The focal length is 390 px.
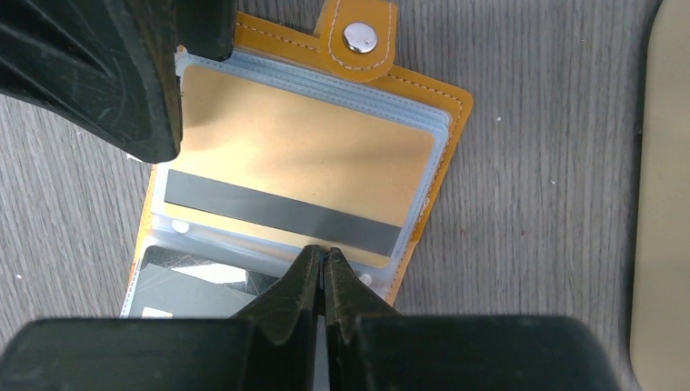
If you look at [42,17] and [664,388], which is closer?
[42,17]

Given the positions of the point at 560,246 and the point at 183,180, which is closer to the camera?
the point at 183,180

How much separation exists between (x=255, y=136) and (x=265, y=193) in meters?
0.02

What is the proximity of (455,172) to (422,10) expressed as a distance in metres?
0.06

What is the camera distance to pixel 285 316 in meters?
0.08

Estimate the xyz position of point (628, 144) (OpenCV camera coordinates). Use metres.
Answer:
(0.105, -0.019, 0.150)

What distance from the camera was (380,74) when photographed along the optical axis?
108 millimetres

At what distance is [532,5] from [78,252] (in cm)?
19.2

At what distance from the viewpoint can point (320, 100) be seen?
0.427ft

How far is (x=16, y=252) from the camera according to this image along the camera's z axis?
0.490 feet

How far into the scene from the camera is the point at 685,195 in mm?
127

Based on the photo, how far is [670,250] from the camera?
13.4 centimetres

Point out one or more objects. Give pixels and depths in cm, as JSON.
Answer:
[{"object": "beige tin", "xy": [678, 212], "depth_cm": 12.9}, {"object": "gold card", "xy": [301, 148], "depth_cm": 13.4}]

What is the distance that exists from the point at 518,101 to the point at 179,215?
128mm

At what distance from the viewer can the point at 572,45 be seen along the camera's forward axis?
142mm

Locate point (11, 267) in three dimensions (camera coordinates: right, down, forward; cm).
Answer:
(-13.5, 2.9, 15.1)

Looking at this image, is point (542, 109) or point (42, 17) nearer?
point (42, 17)

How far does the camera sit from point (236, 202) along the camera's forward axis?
13.7 centimetres
